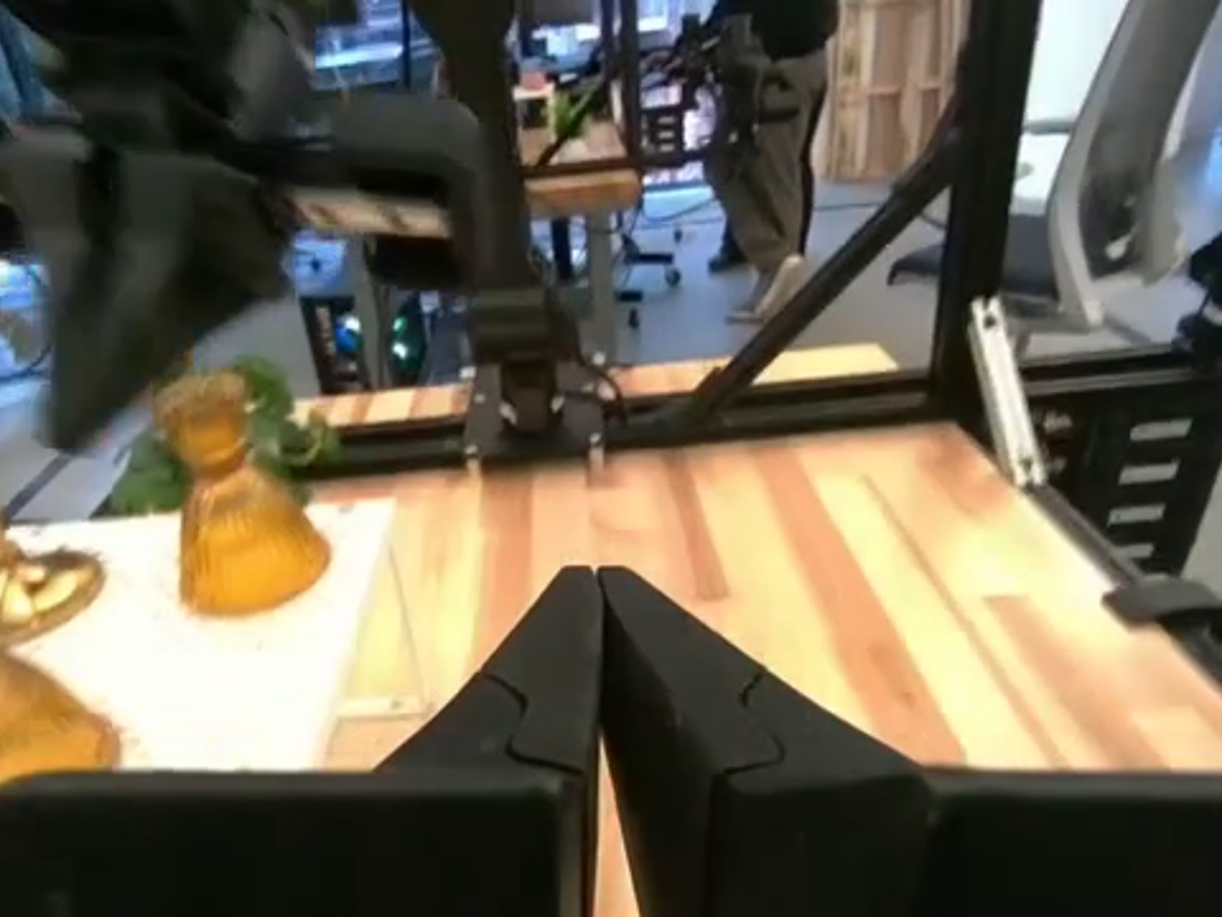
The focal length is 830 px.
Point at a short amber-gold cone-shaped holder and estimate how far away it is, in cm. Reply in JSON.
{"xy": [255, 556], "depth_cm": 38.2}
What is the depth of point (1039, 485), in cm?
66.7
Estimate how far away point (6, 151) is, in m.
0.22
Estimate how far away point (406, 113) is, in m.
0.21
